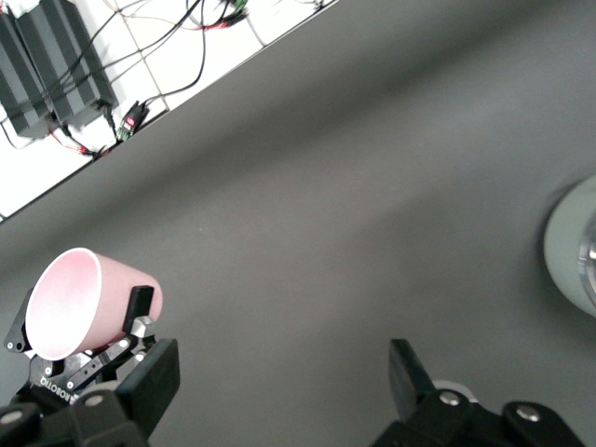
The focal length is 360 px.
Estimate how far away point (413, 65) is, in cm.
62.2
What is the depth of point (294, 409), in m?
0.738
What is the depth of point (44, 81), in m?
0.751
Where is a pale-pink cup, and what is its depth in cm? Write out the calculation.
Location: (77, 306)
Edges: (64, 253), (109, 343)
Size in pixels = sqrt((109 - 64)**2 + (343 - 253)**2) = 101 px
Actual size ~ 7.1 cm
Distance from the camera = focal length * actual size / size in pixels = 360 * 7.1 / 101 = 25.3 cm
